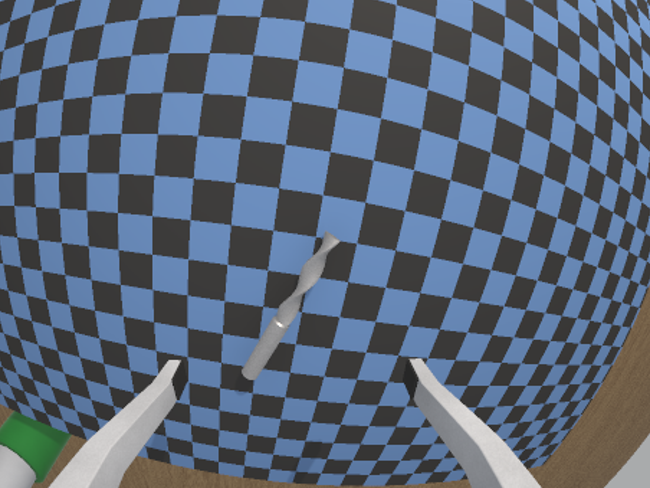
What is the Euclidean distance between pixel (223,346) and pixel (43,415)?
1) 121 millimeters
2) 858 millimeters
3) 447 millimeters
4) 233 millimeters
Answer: 4) 233 millimeters
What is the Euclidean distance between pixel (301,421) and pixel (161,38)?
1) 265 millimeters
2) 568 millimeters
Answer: 1) 265 millimeters
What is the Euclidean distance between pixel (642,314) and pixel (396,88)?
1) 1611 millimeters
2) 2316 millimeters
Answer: 2) 2316 millimeters
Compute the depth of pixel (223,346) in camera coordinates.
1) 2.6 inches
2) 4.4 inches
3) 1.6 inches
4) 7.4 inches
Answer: 4) 7.4 inches
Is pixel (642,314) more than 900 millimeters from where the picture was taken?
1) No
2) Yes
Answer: 2) Yes
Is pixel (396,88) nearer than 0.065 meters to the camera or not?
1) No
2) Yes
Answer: 1) No
